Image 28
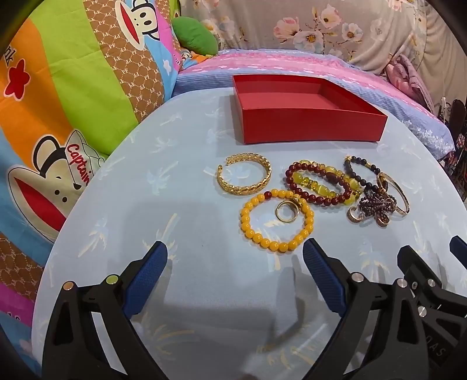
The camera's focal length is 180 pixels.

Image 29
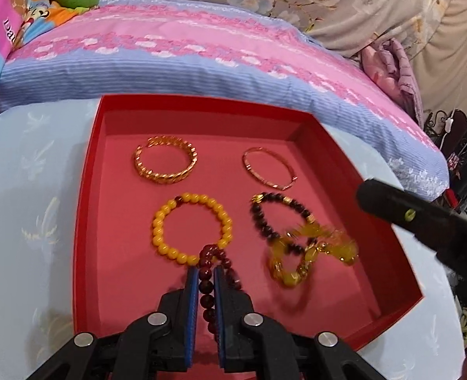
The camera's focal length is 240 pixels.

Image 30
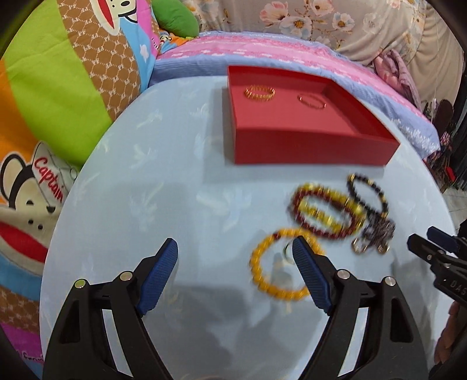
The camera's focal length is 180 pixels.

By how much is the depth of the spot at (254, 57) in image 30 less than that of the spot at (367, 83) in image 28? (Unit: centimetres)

8.6cm.

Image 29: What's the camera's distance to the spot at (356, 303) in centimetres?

~17.7cm.

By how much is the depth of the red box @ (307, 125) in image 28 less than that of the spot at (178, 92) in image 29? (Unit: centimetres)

12.7cm.

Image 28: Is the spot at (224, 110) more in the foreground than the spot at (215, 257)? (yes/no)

No.

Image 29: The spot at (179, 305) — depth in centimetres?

~8.5cm.

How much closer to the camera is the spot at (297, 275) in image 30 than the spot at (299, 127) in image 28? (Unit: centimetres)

8.1cm.

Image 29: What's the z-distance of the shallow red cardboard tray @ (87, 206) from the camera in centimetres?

~12.9cm.

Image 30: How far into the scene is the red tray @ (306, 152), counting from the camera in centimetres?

~18.2cm.

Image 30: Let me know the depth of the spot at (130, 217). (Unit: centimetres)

~15.2cm.

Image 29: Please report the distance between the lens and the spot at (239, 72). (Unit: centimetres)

~34.7cm.

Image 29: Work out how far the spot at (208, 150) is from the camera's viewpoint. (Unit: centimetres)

~24.6cm.

